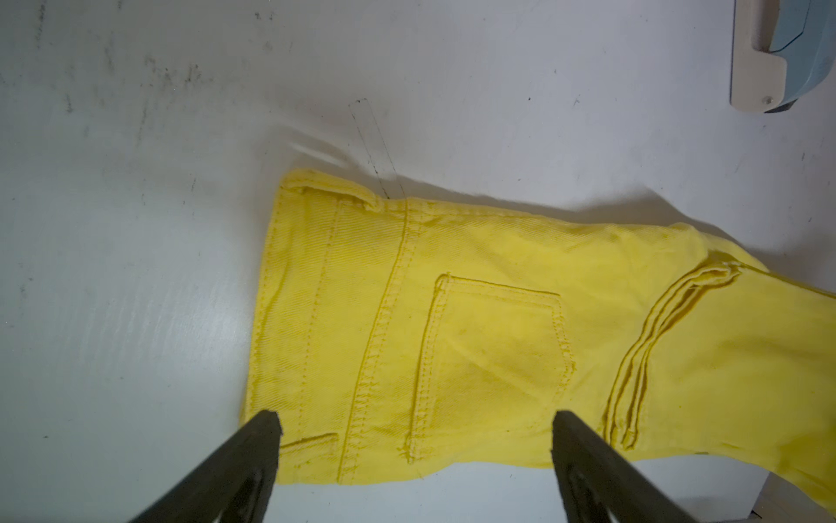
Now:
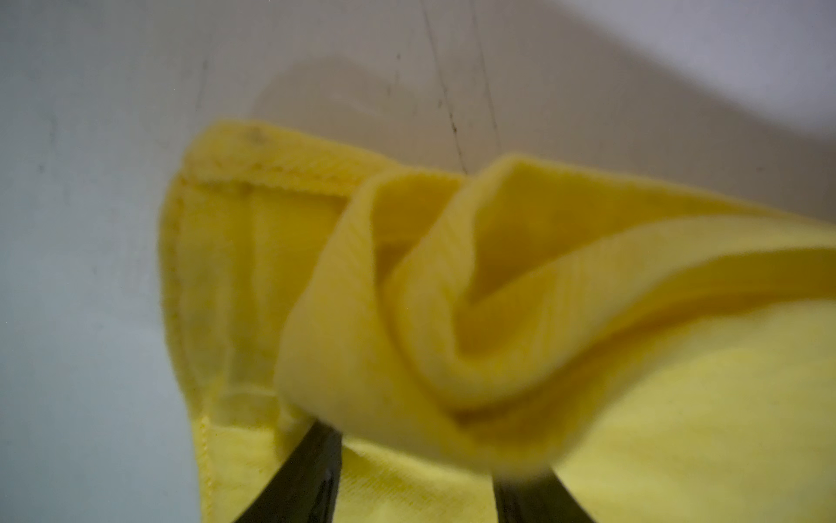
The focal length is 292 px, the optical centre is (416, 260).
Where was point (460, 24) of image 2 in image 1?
[372, 130]
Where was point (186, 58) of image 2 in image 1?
[253, 149]
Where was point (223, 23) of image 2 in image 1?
[270, 134]
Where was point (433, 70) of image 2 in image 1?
[363, 148]
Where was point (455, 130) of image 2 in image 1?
[376, 172]
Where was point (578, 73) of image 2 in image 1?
[426, 145]
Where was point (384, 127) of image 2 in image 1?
[343, 173]
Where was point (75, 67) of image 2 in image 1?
[202, 155]
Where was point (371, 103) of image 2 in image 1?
[336, 163]
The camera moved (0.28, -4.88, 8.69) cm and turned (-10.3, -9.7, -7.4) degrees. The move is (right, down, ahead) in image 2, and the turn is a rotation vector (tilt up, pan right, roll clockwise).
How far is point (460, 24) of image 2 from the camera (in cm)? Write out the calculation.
Match in image 1: (372, 130)
Lens distortion: small, but non-square pixels can throw off triangulation
Depth by eye ≈ 7.3 cm
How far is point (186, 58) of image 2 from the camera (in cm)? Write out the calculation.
Match in image 1: (253, 149)
Lens distortion: small, but non-square pixels can throw off triangulation
Depth by eye ≈ 6.8 cm
